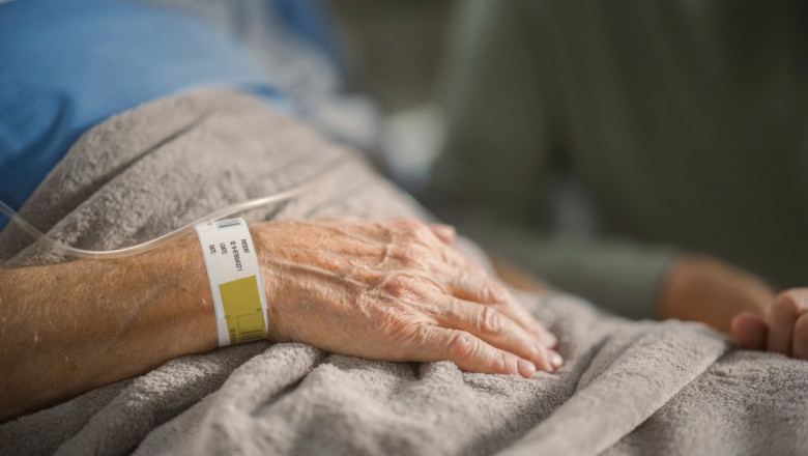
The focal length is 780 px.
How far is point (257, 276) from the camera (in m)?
0.396
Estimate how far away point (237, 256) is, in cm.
40.0
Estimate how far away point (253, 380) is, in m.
0.360
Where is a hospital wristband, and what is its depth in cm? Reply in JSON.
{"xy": [234, 281], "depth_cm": 39.5}
